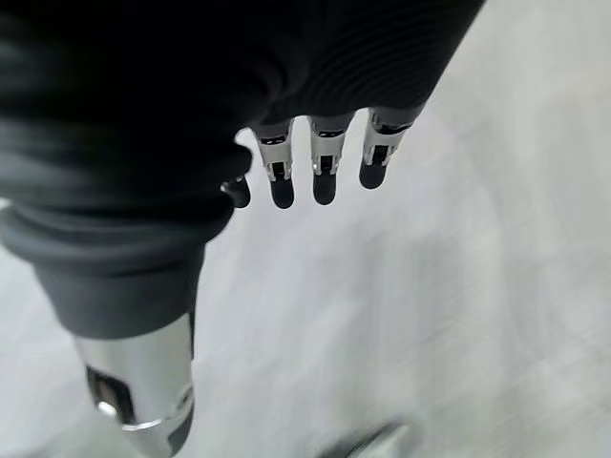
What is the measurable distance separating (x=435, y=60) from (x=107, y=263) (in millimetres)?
85

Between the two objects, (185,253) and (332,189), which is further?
(332,189)

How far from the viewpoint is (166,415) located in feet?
0.246

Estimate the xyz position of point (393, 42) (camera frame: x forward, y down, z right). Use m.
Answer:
(0.063, -0.042, 0.022)

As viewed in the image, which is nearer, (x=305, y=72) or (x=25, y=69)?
(x=25, y=69)

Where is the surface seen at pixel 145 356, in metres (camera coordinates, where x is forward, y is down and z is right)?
(0.064, 0.024, -0.031)

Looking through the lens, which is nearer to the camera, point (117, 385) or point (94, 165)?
point (94, 165)

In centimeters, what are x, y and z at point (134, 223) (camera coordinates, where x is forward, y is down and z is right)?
(5.1, -0.3, -2.6)

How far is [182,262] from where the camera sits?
0.197 ft

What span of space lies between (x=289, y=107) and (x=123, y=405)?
8.2cm

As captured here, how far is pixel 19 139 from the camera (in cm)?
4.0

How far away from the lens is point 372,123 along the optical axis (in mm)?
130

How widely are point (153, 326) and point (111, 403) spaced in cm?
2.3

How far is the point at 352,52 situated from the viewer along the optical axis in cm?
6.3

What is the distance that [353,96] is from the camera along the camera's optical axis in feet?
0.260

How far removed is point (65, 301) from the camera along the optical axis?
0.181 ft

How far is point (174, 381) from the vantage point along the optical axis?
7.3cm

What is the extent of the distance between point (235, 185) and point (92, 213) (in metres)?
0.123

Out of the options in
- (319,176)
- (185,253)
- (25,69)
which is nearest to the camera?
(25,69)

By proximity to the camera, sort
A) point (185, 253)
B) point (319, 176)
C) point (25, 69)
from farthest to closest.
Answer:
point (319, 176), point (185, 253), point (25, 69)

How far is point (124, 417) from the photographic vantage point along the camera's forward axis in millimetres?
70

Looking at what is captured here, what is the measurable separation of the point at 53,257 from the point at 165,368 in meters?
0.034

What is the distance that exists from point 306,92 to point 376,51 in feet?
0.057
